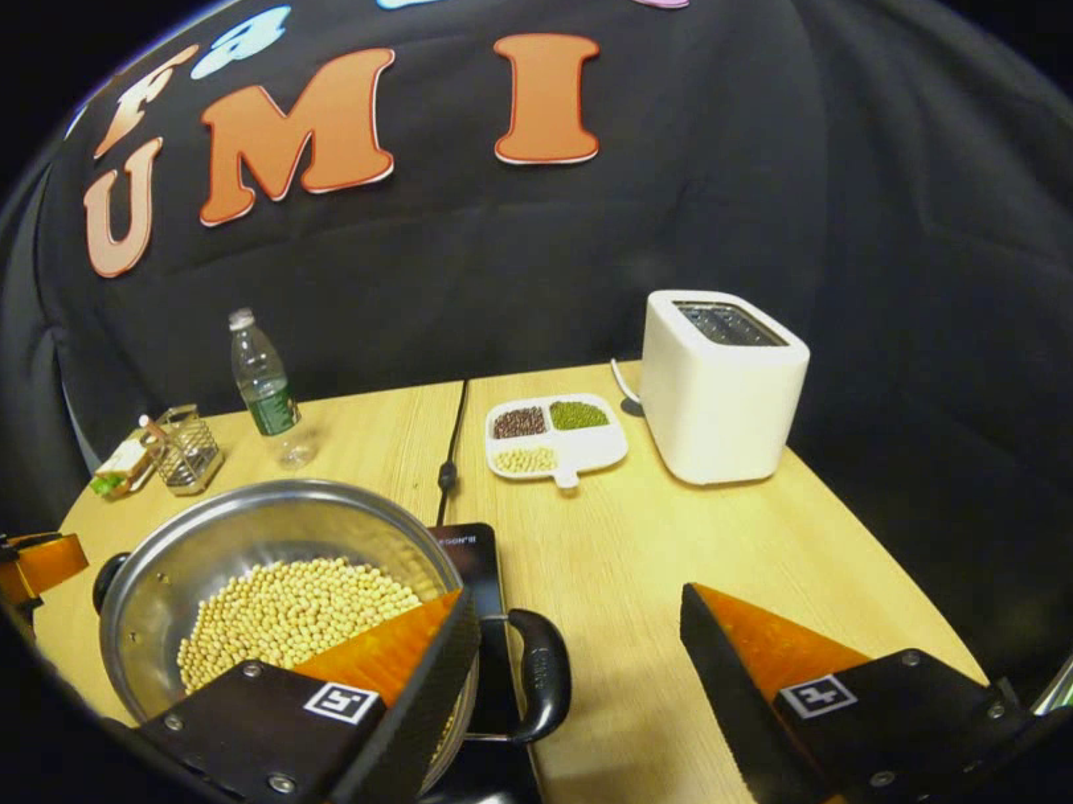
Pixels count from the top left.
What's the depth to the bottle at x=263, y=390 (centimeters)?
Approx. 40.2 cm.
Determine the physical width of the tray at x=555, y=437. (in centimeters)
Approx. 15.6 cm.
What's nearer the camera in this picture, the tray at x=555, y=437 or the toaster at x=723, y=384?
The toaster.
